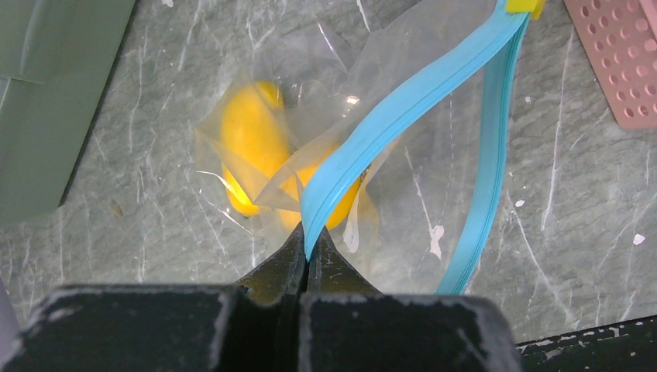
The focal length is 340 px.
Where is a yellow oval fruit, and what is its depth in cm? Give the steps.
Position in the image: (252, 136)
Opposite edges: (232, 152), (288, 143)
Apparent size = sqrt((288 - 232)^2 + (152 - 143)^2) = 57 px
Actual size ≈ 5.0 cm
Depth = focal length * actual size / apparent size = 340 * 5.0 / 57 = 29.8 cm
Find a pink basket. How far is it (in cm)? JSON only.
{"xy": [614, 22], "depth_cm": 24.1}
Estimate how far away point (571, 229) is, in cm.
30.6
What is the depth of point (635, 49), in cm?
23.5
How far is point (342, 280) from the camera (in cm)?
8.3
